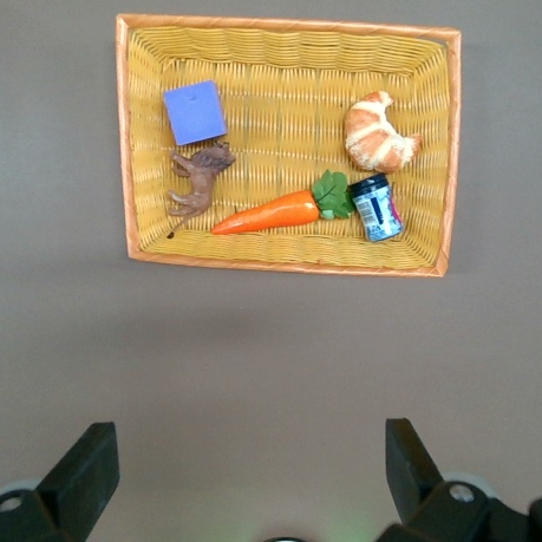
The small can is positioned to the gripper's right.
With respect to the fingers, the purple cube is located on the left.
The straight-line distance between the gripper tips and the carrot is 43.6 cm.
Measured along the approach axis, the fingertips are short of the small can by 40.7 cm.
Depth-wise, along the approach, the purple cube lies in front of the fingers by 39.3 cm.
